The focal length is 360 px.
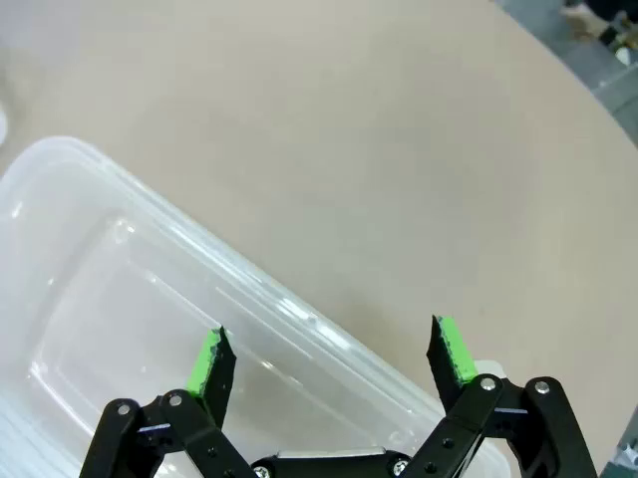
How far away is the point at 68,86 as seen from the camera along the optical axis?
0.766ft

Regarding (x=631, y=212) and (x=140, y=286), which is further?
(x=631, y=212)

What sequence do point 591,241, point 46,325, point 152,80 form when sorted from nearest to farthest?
point 46,325 → point 152,80 → point 591,241

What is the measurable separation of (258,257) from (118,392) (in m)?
0.144

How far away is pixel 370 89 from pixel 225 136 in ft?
0.388

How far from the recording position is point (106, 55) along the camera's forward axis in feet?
0.789

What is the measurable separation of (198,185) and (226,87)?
0.080 m

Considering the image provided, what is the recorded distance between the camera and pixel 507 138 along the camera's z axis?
0.917 feet

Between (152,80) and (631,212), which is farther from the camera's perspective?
(631,212)

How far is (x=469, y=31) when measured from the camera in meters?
0.288

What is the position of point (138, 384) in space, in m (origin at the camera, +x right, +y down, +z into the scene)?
(-0.127, 0.098, 0.220)

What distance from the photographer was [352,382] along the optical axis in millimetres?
241

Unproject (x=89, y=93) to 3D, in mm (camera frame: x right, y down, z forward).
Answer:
(-188, -125, 236)

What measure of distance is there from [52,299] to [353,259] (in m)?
0.227

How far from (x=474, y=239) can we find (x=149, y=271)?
241mm

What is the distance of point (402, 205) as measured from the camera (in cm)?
25.9

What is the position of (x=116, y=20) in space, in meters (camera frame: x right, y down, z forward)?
(-0.184, -0.204, 0.245)

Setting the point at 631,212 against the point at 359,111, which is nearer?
the point at 359,111

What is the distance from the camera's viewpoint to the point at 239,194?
0.244 m

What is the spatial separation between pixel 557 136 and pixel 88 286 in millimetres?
427

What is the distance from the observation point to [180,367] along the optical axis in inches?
8.89

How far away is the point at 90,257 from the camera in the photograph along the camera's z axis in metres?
0.224

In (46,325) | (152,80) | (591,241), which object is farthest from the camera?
(591,241)
